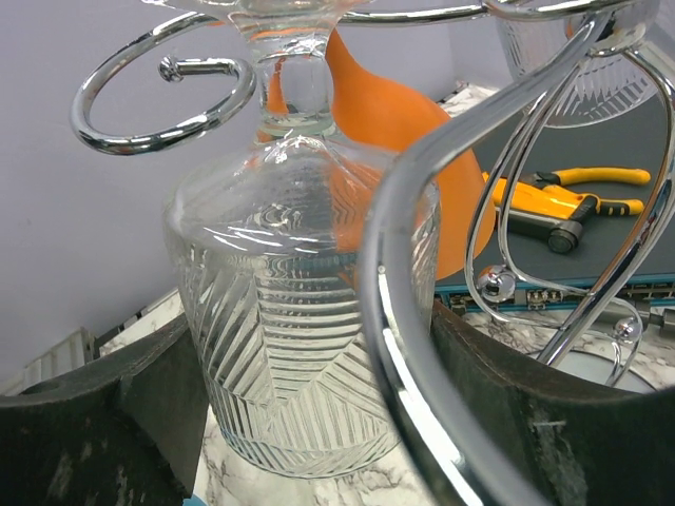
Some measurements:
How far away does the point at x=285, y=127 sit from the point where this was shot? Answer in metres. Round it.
approximately 0.09 metres
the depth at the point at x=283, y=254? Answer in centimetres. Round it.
approximately 7 centimetres
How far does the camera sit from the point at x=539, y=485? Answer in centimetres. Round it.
approximately 7 centimetres
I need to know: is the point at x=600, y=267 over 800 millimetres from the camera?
no
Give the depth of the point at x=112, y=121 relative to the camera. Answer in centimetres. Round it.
approximately 49 centimetres
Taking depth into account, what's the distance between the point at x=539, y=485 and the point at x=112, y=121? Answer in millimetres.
approximately 564 millimetres
